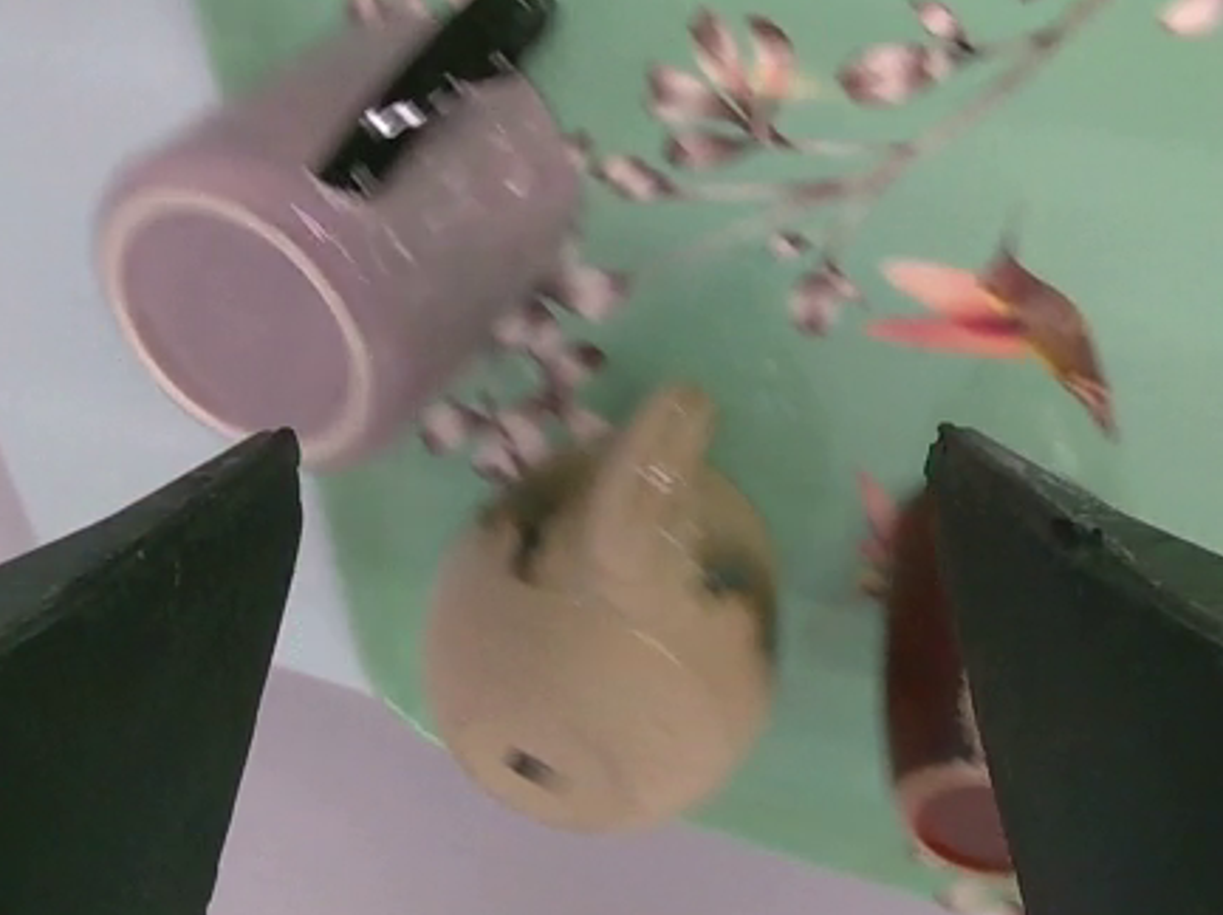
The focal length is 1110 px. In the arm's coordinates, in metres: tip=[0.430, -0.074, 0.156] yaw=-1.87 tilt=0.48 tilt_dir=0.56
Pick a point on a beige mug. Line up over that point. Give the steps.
Beige mug: at (605, 625)
Going straight down, the gripper lands at: (835, 98)
Error right in the picture: about -0.030 m
Error up in the picture: about -0.115 m
Picture right, in the arm's axes = (cos(yaw), sin(yaw)) = (cos(-1.87), sin(-1.87)) = (-0.295, -0.956)
Picture up, in the arm's axes = (-sin(yaw), cos(yaw)) = (0.956, -0.295)
Move = error right * picture right + error up * picture up = -0.030 * (-0.295, -0.956) + (-0.115) * (0.956, -0.295) = (-0.101, 0.063) m
New position = tip + move = (0.430, -0.074) + (-0.101, 0.063) = (0.329, -0.011) m
Length of the move = sqrt((-0.101)^2 + 0.063^2) = 0.119 m
Already lined up (within 0.02 m)? 0.119 >= 0.02, so no
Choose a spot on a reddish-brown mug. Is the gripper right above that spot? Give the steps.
Reddish-brown mug: at (944, 724)
Going straight down, the gripper lands at: (835, 98)
Error right in the picture: about 0.052 m
Error up in the picture: about -0.113 m
Picture right, in the arm's axes = (cos(yaw), sin(yaw)) = (cos(-1.87), sin(-1.87)) = (-0.295, -0.956)
Picture up, in the arm's axes = (-sin(yaw), cos(yaw)) = (0.956, -0.295)
Move = error right * picture right + error up * picture up = 0.052 * (-0.295, -0.956) + (-0.113) * (0.956, -0.295) = (-0.123, -0.016) m
New position = tip + move = (0.430, -0.074) + (-0.123, -0.016) = (0.307, -0.090) m
Length of the move = sqrt((-0.123)^2 + (-0.016)^2) = 0.124 m
Lined up (within 0.02 m)? 0.124 >= 0.02, so no
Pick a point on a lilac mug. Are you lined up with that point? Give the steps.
Lilac mug: at (323, 244)
Going straight down, the gripper lands at: (835, 98)
Error right in the picture: about -0.083 m
Error up in the picture: about -0.010 m
Picture right, in the arm's axes = (cos(yaw), sin(yaw)) = (cos(-1.87), sin(-1.87)) = (-0.295, -0.956)
Picture up, in the arm's axes = (-sin(yaw), cos(yaw)) = (0.956, -0.295)
Move = error right * picture right + error up * picture up = -0.083 * (-0.295, -0.956) + (-0.010) * (0.956, -0.295) = (0.015, 0.082) m
New position = tip + move = (0.430, -0.074) + (0.015, 0.082) = (0.445, 0.008) m
Length of the move = sqrt(0.015^2 + 0.082^2) = 0.083 m
Lined up (within 0.02 m)? 0.083 >= 0.02, so no
